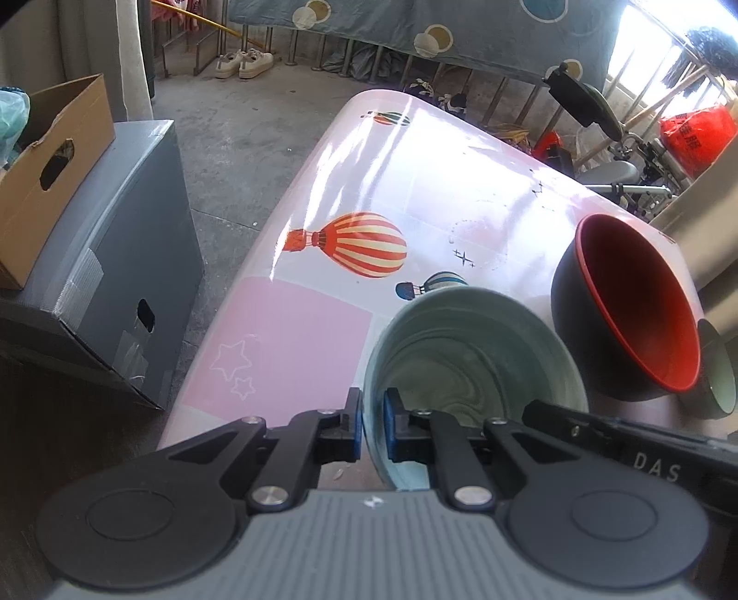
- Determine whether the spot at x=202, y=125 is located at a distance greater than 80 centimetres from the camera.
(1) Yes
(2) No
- 1
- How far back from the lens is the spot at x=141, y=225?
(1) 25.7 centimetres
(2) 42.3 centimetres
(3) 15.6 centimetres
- 2
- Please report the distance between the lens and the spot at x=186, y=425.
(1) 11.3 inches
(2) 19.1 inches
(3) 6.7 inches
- 3
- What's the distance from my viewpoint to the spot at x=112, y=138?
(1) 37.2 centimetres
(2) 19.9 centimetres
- 1
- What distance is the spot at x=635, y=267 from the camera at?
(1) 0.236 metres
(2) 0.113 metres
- 1
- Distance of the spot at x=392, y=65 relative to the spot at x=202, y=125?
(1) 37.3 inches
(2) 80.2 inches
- 1
